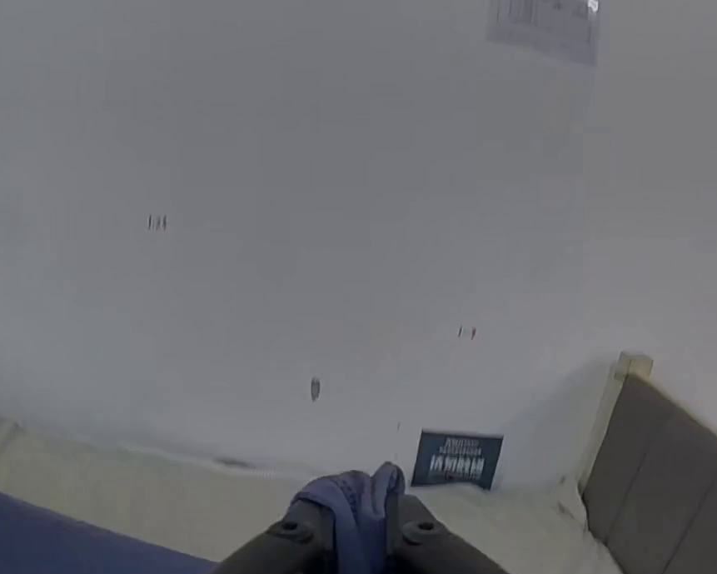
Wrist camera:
Query: What's the range from the camera to the surface at (0, 276)? Use cm.
Result: 85.7cm
Query: What's the range from the camera to the surface at (443, 427)? Use cm.
Result: 91.8cm
Query: What's the range from the camera to the surface at (346, 187)? Use cm.
Result: 83.2cm
Query: What's the range from the camera to the surface at (68, 27)? Use cm.
Result: 76.3cm
